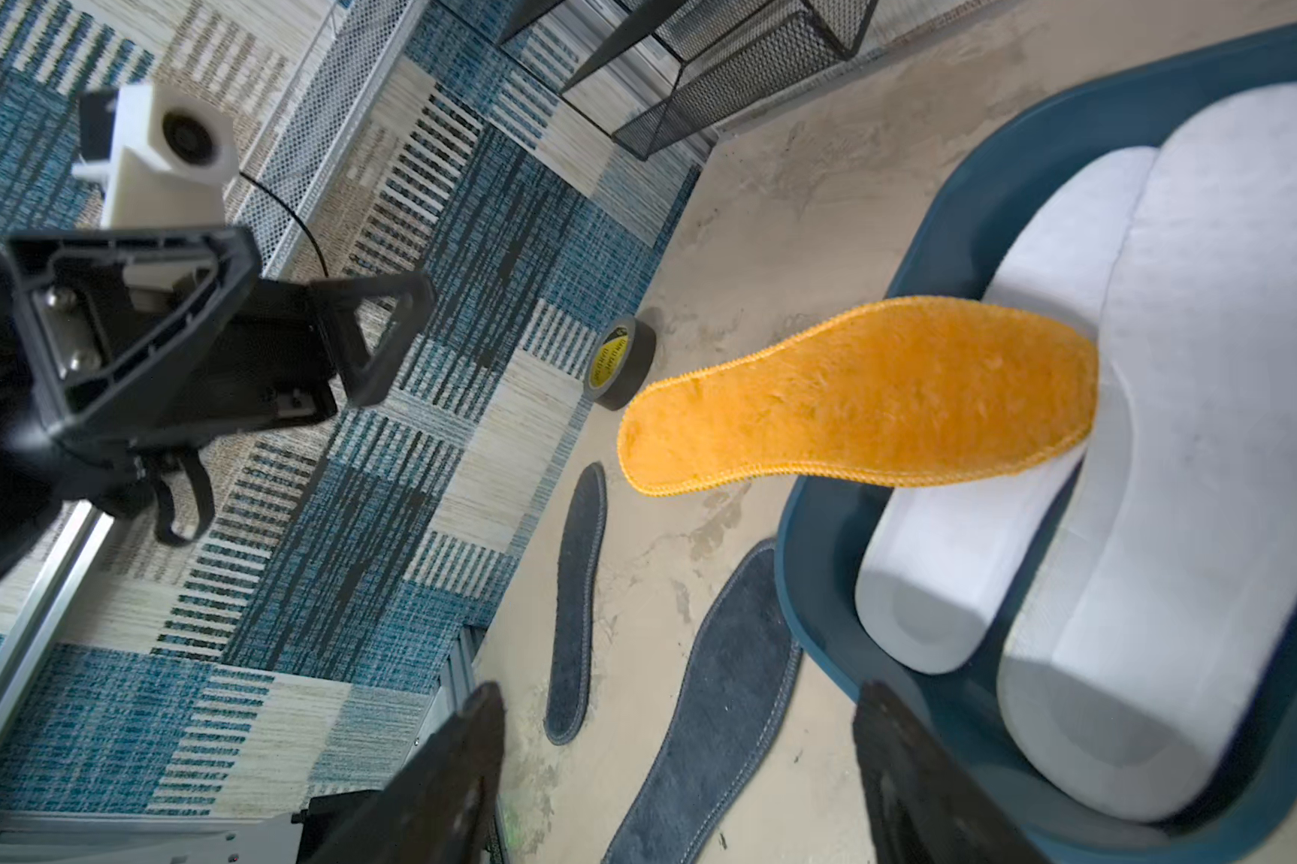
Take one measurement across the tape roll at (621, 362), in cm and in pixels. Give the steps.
Actual size ≈ 10.1 cm
Edge pixels: (601, 406), (641, 321)
Size in pixels = sqrt((641 - 601)^2 + (406 - 321)^2) = 94 px
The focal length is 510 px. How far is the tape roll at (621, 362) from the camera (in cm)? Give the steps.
Distance = focal length * actual size / size in pixels = 510 * 10.1 / 94 = 54.8 cm
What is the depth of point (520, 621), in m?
0.58
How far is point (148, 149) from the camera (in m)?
0.19
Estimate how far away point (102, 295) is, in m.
0.17
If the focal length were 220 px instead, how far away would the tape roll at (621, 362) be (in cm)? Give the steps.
Distance = focal length * actual size / size in pixels = 220 * 10.1 / 94 = 23.6 cm
